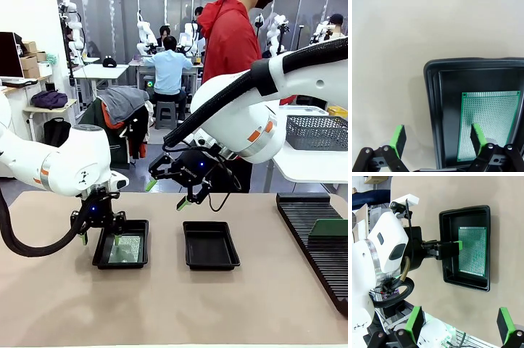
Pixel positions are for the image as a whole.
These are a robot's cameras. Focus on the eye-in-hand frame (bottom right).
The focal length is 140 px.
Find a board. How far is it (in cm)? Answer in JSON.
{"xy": [472, 251], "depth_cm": 34.2}
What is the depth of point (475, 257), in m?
0.341
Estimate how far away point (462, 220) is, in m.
0.334
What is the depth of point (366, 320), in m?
0.201
